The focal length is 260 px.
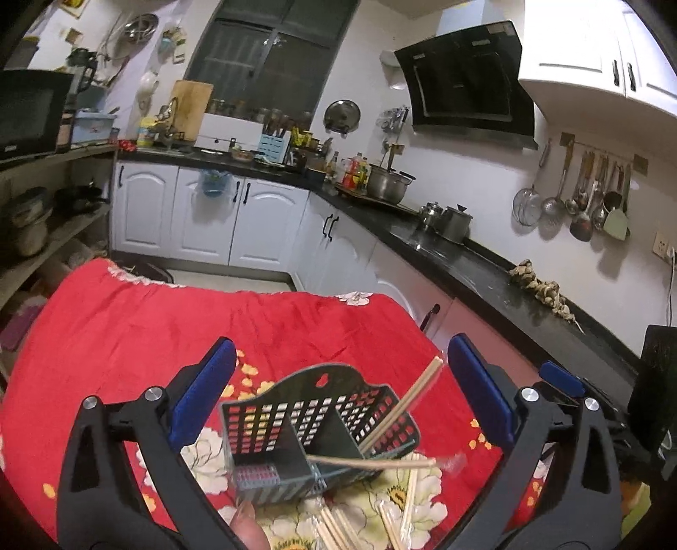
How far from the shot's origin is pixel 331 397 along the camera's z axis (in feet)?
0.741

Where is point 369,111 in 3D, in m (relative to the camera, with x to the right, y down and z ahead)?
(0.264, -1.349, 1.934)

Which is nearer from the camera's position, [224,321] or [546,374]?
[546,374]

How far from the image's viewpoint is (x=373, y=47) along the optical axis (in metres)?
1.651

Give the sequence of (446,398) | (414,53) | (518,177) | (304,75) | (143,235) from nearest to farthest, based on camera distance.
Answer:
(446,398), (518,177), (414,53), (143,235), (304,75)

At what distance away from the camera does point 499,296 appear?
53.9 cm

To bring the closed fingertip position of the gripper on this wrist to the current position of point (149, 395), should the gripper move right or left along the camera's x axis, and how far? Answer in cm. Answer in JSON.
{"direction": "left", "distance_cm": 5.9}

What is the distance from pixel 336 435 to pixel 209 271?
159.5 centimetres

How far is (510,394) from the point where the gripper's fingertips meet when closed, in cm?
8.8

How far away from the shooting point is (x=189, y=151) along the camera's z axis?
4.733ft

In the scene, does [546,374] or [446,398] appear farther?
[446,398]

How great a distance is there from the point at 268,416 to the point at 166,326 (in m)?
0.269

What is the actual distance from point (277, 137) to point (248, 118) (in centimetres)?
28.8

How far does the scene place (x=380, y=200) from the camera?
1.250 metres

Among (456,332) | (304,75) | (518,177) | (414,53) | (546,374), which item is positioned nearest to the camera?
(546,374)

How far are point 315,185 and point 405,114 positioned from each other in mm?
908

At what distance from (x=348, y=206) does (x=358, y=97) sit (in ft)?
4.624

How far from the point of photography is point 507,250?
0.960 meters

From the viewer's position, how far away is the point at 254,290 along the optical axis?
159.4 cm

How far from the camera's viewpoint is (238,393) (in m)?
0.301

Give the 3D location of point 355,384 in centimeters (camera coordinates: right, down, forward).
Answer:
(1.6, 10.9, 23.1)

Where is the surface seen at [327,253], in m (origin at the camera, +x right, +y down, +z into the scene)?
(-0.053, -0.079, 1.258)

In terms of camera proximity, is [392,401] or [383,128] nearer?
[392,401]

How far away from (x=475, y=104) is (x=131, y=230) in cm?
203.2

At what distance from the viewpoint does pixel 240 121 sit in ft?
5.417

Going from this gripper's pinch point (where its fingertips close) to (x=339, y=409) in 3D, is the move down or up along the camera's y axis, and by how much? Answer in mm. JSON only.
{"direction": "down", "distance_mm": 109}

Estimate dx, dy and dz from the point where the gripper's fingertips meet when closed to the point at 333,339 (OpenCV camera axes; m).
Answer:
(-0.008, 0.096, 0.344)
